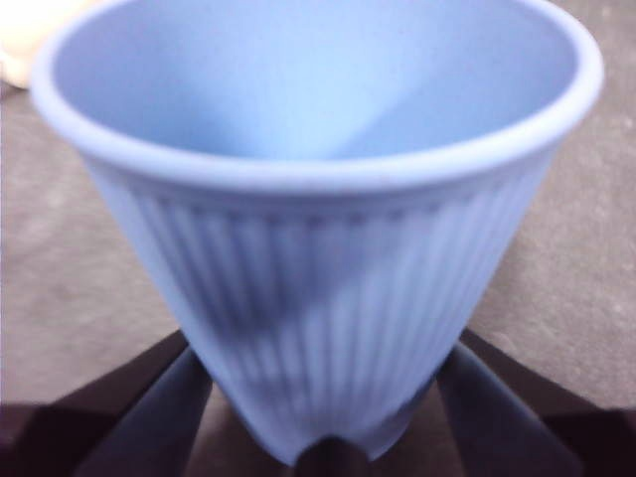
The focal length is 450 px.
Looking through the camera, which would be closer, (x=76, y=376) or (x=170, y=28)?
(x=170, y=28)

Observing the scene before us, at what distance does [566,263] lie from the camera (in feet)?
0.616

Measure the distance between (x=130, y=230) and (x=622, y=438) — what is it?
7.3 cm

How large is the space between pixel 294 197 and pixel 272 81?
66 mm

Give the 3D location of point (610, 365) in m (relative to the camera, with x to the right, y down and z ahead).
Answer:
(0.101, 0.046, 0.160)

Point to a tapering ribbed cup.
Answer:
[318,249]

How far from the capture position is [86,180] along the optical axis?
20.7cm

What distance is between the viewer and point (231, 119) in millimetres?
103

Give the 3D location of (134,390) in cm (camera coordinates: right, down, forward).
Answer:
(-3.6, 2.9, 8.5)

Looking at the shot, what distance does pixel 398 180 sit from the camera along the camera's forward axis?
0.151ft

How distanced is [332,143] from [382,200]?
6.9cm

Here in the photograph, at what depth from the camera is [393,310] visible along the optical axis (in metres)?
0.063

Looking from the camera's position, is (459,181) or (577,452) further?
(577,452)

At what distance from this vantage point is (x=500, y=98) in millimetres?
81

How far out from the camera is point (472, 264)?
6.3 cm

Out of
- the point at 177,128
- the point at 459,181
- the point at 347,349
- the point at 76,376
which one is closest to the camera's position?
the point at 459,181

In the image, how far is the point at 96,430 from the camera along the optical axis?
0.232 feet

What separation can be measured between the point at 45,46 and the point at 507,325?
0.530 ft
